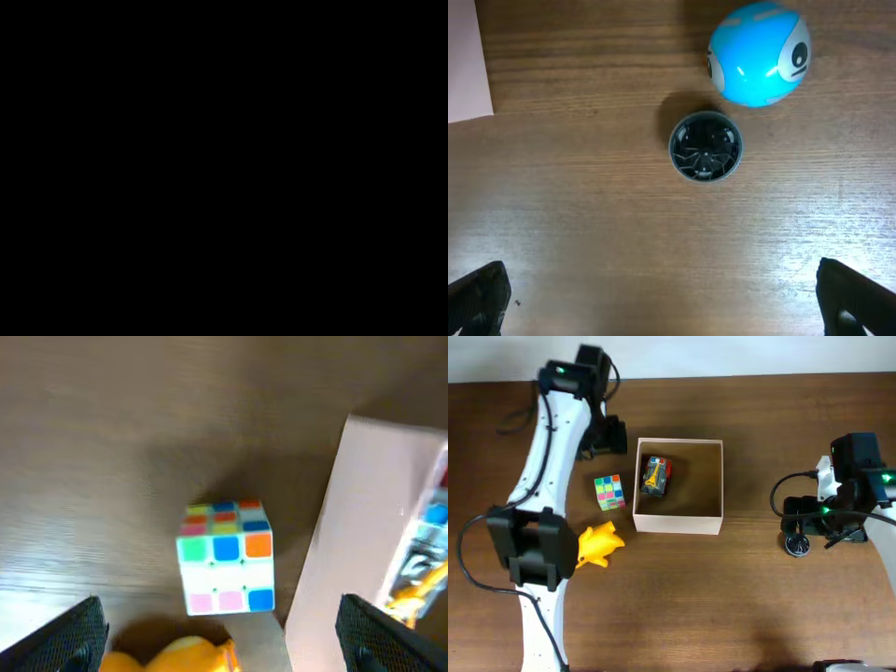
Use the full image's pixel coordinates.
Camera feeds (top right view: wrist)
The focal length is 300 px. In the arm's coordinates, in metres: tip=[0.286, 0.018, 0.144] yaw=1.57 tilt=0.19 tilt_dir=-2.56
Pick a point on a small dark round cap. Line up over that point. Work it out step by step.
Small dark round cap: at (706, 147)
Where the gripper would land: (674, 167)
Gap right in the image ~ 0.022 m
Gap up in the image ~ 0.016 m
Image right, in the arm's axes = (cos(yaw), sin(yaw)) = (cos(1.57), sin(1.57)) = (0.001, 1.000)
Image up, in the arm's axes = (-sin(yaw), cos(yaw)) = (-1.000, 0.001)
Move = gap right * image right + gap up * image up = 0.022 * (0.001, 1.000) + 0.016 * (-1.000, 0.001) = (-0.016, 0.022) m
Target = tip + move = (0.286, 0.018) + (-0.016, 0.022) = (0.270, 0.040) m
Length of the move = sqrt((-0.016)**2 + 0.022**2) = 0.027 m
Lined up before the move (within 0.02 m)? 0.027 >= 0.02, so no
